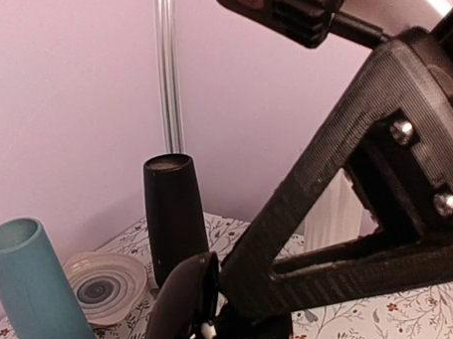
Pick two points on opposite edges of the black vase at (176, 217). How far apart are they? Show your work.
Physical span ≈ 8.2 cm
Opposite edges: (147, 222), (203, 214)
Span in pixels = √((203 − 147)² + (222 − 214)²) = 57 px
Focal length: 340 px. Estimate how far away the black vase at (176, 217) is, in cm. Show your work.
Distance = focal length × physical span / span in pixels = 340 × 8.2 / 57 = 48.9 cm
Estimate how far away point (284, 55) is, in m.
0.598
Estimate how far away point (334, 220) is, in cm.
44.4
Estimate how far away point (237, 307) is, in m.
0.096
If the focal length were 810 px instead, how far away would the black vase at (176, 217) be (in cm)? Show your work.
Distance = focal length × physical span / span in pixels = 810 × 8.2 / 57 = 116.5 cm
